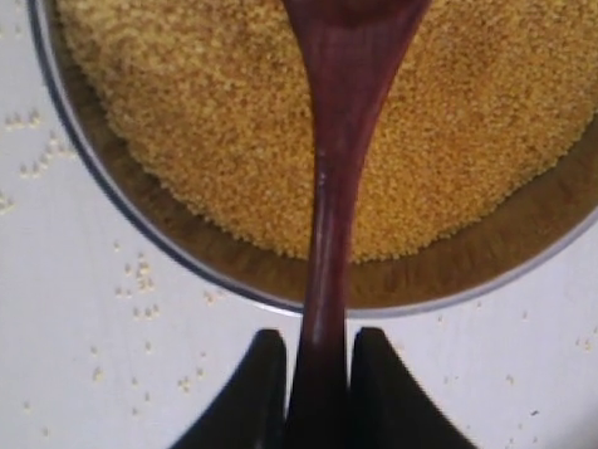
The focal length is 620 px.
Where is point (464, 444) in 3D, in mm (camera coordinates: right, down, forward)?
(21, 28, 79)

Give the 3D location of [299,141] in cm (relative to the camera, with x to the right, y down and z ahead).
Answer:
(0.0, -2.0, 14.6)

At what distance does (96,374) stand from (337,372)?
0.130 metres

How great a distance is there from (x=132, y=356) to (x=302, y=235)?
0.088 m

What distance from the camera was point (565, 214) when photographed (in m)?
0.151

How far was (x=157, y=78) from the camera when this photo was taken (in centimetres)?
12.7

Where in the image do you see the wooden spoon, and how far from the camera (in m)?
[332,161], 0.106 m

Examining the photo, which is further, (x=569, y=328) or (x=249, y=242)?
(x=569, y=328)

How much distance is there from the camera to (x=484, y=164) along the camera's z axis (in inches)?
6.25

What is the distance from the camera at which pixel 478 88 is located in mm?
152

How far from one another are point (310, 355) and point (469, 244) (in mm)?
72

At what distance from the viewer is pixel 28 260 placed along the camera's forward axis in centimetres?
18.7

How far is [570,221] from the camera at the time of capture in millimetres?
149

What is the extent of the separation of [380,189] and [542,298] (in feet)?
0.400

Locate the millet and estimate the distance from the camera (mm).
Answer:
[172, 84], 129 mm

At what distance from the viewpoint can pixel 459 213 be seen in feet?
0.530

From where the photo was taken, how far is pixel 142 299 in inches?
7.91

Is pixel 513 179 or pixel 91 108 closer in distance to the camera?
pixel 91 108

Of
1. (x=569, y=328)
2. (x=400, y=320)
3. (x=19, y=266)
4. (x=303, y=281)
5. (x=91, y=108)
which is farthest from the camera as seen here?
(x=569, y=328)
